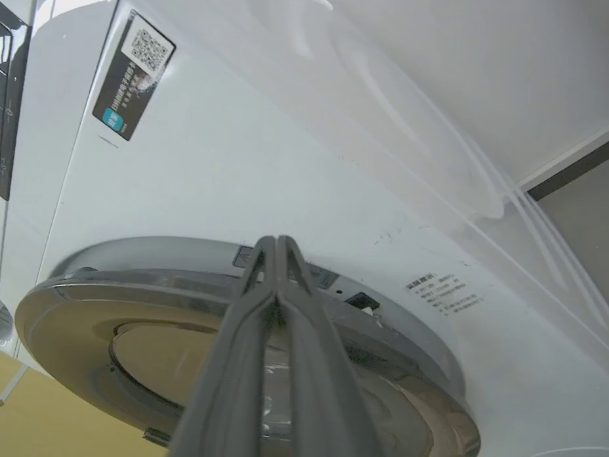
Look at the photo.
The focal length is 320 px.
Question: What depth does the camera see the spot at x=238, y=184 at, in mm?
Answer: I'd estimate 198 mm.

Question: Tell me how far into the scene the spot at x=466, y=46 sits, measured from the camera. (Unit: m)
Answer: Somewhere near 0.571 m.

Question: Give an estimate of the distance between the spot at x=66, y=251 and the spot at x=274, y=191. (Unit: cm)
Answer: 20.5 cm or so.

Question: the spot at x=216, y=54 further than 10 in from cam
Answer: no

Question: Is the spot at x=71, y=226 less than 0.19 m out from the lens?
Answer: no

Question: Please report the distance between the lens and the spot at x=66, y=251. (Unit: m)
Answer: Its depth is about 0.262 m.

